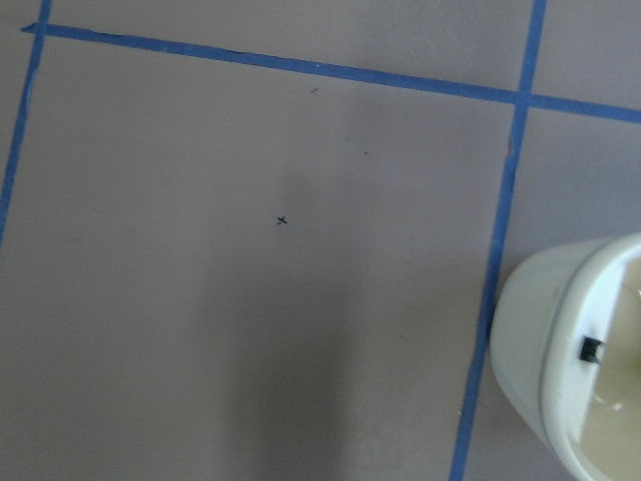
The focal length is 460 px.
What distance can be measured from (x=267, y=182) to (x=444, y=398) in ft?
0.709

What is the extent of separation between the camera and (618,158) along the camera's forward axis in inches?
13.74

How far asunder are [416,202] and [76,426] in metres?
0.328

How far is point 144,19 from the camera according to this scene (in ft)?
1.261

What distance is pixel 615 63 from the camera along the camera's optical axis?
0.352 metres

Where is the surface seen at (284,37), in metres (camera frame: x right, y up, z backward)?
(-0.030, 0.163, -0.374)

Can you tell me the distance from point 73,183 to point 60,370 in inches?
6.06

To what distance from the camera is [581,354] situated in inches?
8.62

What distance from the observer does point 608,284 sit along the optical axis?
220 mm

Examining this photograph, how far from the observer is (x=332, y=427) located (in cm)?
36.0

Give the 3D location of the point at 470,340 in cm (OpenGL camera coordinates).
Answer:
(11.3, -7.7, -35.3)

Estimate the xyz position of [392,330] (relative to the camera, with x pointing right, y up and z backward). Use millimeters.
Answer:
(54, -71, -359)

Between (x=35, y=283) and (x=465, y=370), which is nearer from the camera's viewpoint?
(x=465, y=370)

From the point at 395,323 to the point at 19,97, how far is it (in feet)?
1.197

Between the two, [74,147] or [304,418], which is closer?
[304,418]

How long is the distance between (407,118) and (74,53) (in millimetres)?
283

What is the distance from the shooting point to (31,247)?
38.5cm

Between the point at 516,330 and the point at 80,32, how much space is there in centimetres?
40.9

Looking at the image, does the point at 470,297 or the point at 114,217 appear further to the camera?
the point at 114,217

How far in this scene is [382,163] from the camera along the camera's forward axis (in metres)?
0.364

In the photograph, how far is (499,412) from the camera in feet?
1.147
